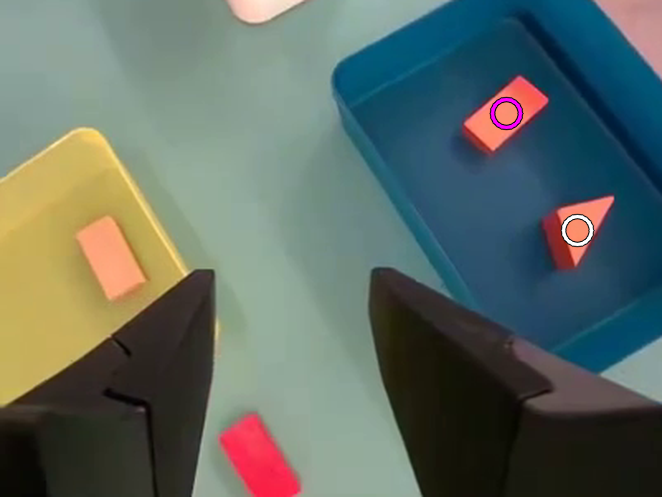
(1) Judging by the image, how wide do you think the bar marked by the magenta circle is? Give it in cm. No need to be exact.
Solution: 3 cm
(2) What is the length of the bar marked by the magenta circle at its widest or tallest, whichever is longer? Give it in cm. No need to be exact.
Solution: 6 cm
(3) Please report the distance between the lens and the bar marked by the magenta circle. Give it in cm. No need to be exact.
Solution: 41 cm
